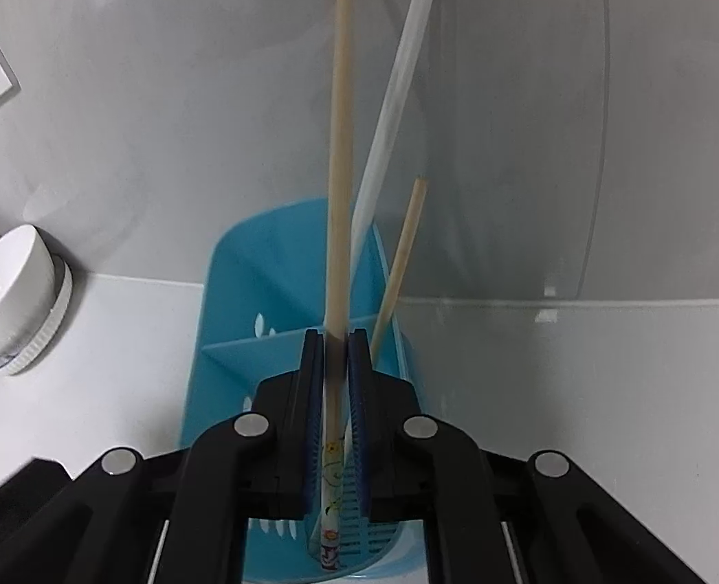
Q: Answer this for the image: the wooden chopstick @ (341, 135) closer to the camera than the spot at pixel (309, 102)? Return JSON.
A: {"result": true}
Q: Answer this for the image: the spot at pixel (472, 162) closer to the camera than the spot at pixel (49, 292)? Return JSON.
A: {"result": true}
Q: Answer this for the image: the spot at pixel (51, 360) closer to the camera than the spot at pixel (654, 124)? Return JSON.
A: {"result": false}
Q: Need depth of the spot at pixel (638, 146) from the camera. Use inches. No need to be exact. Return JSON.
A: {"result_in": 7}
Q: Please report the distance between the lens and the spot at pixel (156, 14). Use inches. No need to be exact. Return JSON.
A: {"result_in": 7}
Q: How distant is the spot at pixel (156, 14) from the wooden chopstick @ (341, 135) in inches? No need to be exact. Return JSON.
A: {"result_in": 6}
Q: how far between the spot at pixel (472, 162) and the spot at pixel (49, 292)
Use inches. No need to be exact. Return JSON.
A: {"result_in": 18}
